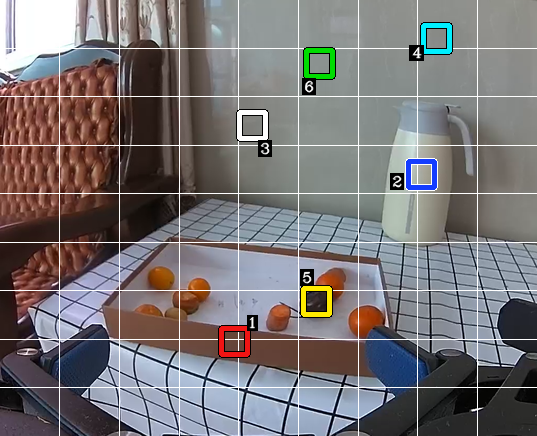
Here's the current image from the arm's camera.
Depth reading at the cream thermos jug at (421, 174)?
Roughly 685 mm.
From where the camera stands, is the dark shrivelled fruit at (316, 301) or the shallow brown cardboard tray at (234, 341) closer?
The shallow brown cardboard tray is nearer.
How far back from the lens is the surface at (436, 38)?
Its depth is about 719 mm.
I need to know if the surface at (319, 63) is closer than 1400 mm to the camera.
Yes
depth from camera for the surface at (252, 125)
It's about 923 mm away.
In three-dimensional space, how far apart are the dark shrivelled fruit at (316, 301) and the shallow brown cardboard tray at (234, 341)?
135 mm or so.
